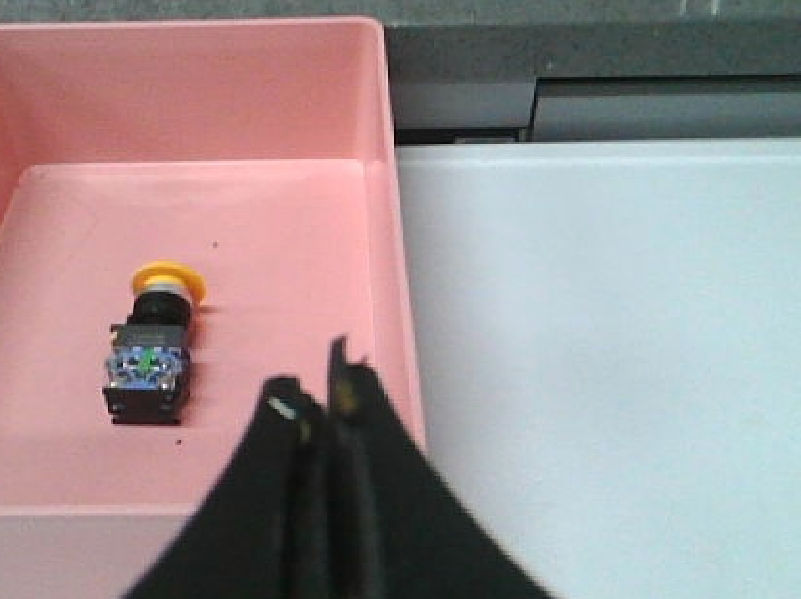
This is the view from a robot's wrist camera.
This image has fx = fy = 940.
What is the lateral distance, with direction, from the gripper tips to the yellow cap located at (x=164, y=271) in millimetres? Just the number. Use signs: + is right. Answer: -78
Tell me the along-axis distance from the gripper's tips to the yellow cap located at (x=164, y=271). Measure in millimetres. Just the number. Answer: 341
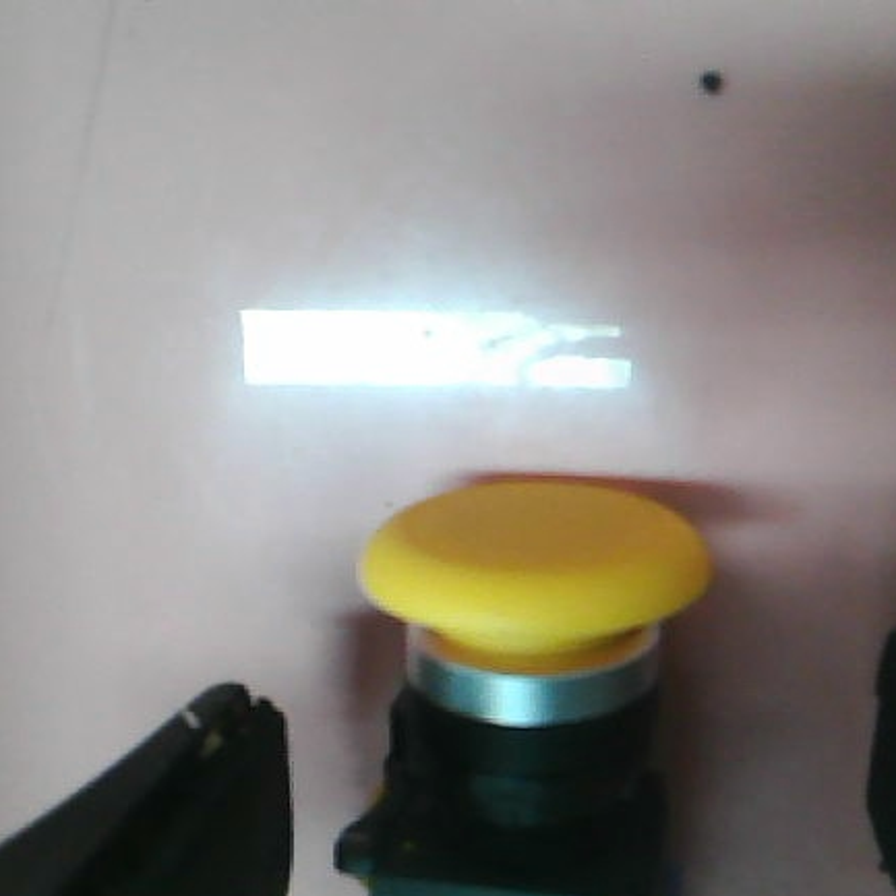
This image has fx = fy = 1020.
What is the lateral distance, with direction, from the gripper tips to the yellow cap located at (x=539, y=570) in millimetres? Just the number. Use signs: + is right. Answer: -4
